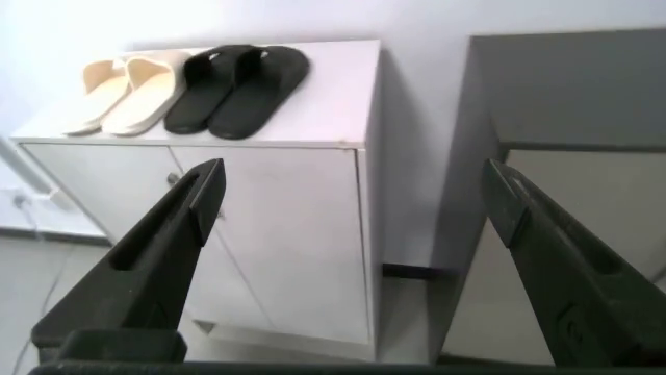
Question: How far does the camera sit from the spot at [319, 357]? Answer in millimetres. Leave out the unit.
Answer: 879

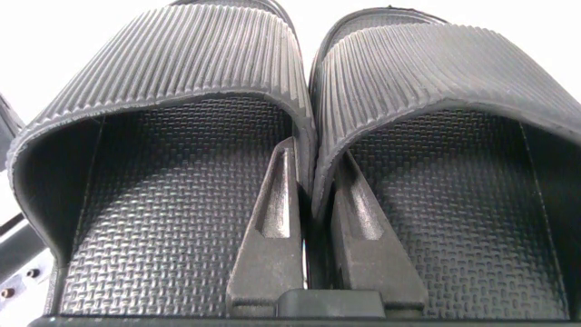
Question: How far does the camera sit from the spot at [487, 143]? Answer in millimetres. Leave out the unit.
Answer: 122

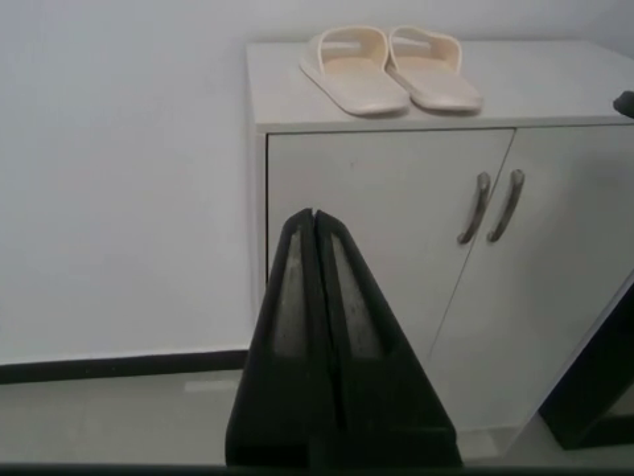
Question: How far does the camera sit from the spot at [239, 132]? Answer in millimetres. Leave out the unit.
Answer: 595

